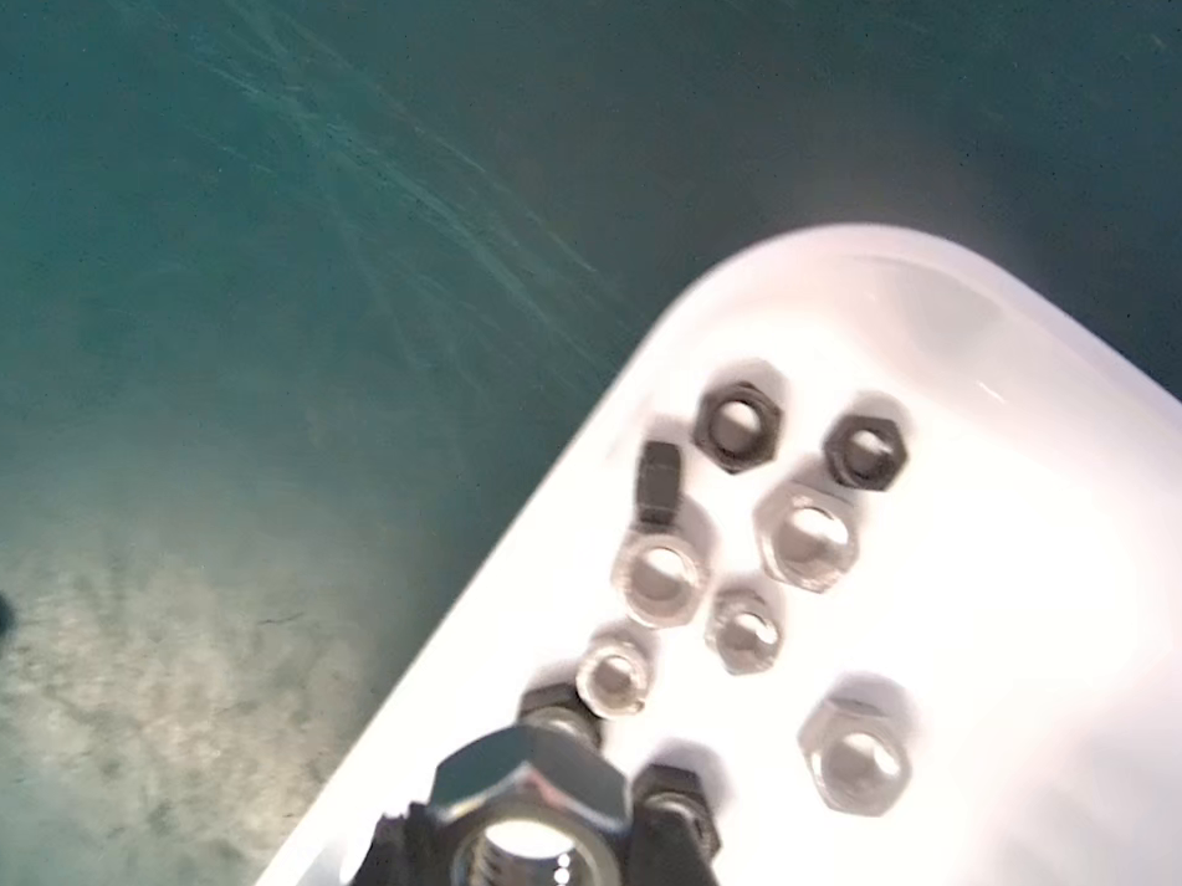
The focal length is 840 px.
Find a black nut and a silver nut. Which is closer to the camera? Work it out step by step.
Black nut: at (740, 421), depth ≈ 22.2 cm
Silver nut: at (525, 794), depth ≈ 9.0 cm
Comparison: 9.0 < 22.2
Answer: silver nut
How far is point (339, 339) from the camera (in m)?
0.234
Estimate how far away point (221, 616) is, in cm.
23.6
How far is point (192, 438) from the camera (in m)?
0.237
